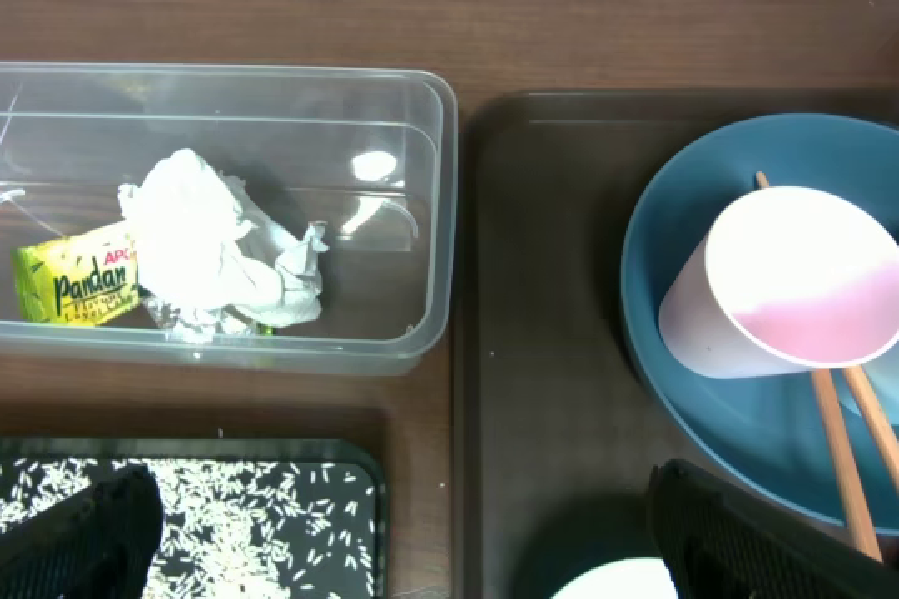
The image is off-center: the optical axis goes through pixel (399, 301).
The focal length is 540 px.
Output the position of the yellow-green wrapper minus the position of the fingertips, along camera axes x forward, y right, z down, in cm. (21.4, -18.6, -5.0)
x, y, z in cm of the white-pink cup relative to the camera (x forward, y right, z down)? (25.3, 18.4, -0.2)
